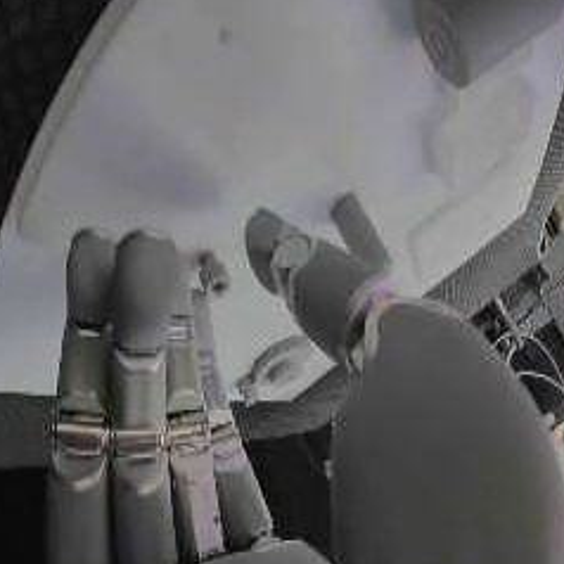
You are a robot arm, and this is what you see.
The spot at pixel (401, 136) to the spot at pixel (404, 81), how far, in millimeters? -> 30 mm
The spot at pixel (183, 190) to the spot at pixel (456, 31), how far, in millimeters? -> 116 mm
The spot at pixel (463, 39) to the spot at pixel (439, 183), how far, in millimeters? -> 125 mm
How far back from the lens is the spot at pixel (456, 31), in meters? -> 0.099 m
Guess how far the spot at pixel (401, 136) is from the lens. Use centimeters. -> 16.3 cm
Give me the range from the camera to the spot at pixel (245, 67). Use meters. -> 0.103 m
